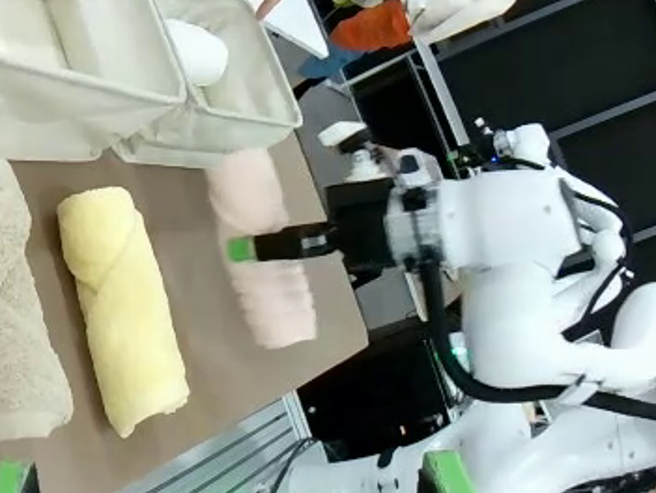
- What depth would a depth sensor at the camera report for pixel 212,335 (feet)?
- 2.5 ft.
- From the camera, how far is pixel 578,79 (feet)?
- 14.1 ft.
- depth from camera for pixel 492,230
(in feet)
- 2.1 ft.
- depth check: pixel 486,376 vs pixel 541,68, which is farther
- Pixel 541,68.
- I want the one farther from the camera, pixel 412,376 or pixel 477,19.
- Pixel 477,19.
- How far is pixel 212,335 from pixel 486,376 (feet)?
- 1.0 ft.
